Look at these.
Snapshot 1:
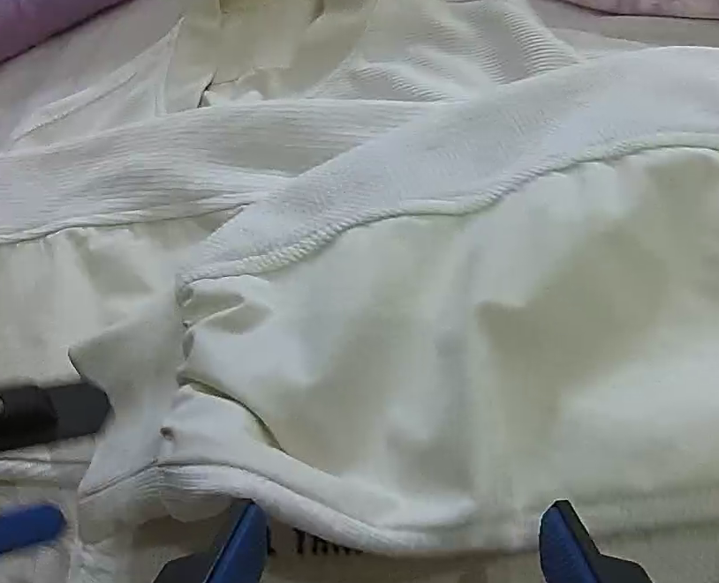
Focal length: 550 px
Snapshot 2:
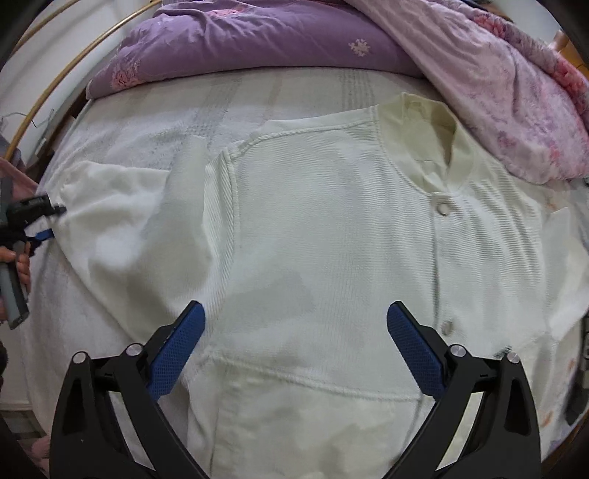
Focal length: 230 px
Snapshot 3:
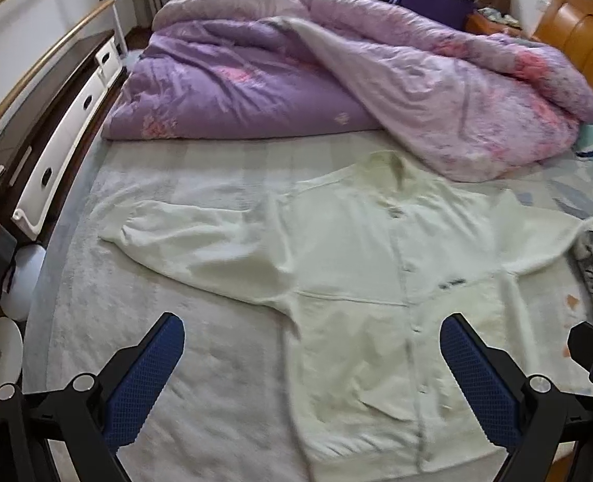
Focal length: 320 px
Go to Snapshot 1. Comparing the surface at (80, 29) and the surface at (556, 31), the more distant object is the surface at (80, 29).
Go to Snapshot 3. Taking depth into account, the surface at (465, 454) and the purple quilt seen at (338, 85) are 0.95 m apart.
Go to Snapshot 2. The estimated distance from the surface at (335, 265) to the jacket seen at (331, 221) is 0.05 m.
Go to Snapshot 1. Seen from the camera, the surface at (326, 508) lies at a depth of 0.14 m.
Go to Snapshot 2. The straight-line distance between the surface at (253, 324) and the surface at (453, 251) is 0.26 m.
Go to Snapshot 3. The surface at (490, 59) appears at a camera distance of 0.78 m.
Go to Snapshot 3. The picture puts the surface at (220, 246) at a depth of 0.66 m.
